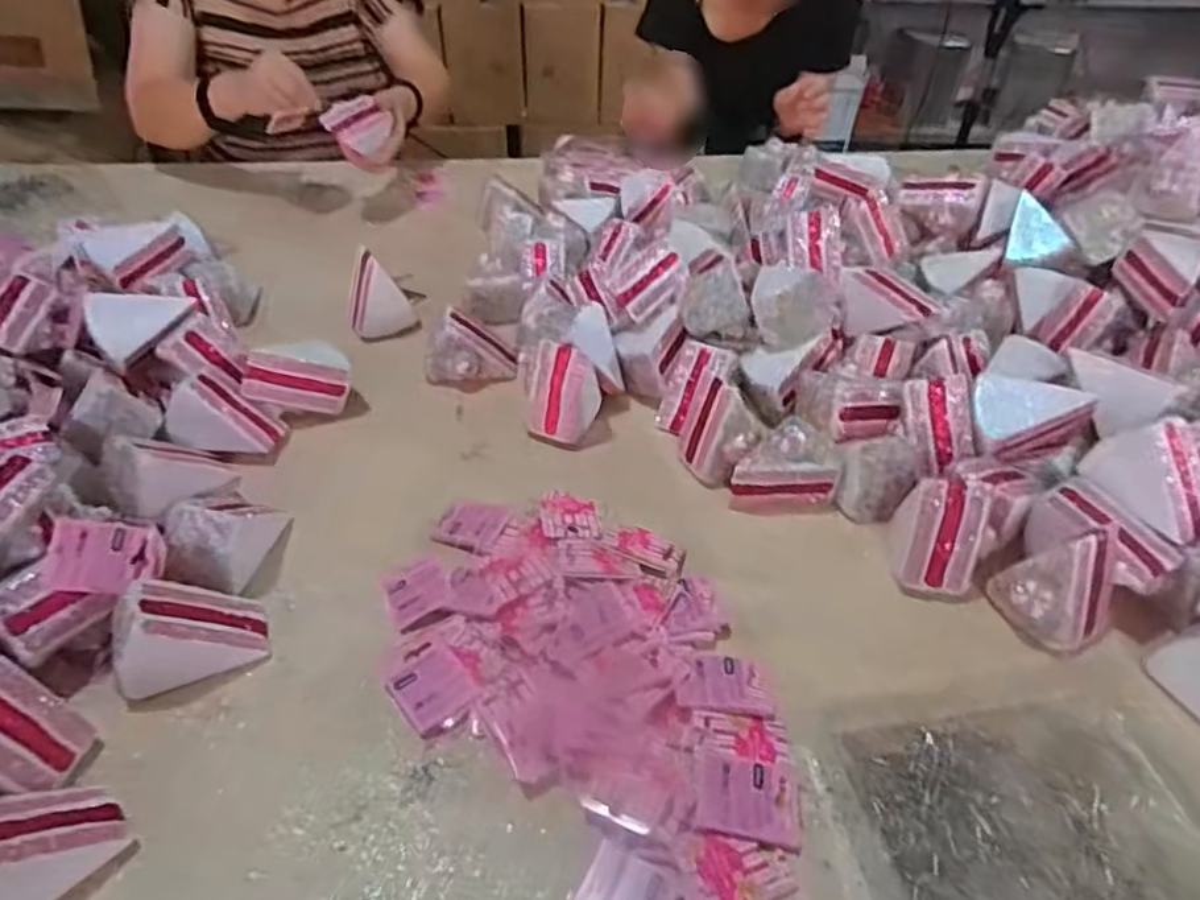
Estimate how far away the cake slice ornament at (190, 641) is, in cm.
50.1
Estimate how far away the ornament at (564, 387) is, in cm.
67.9
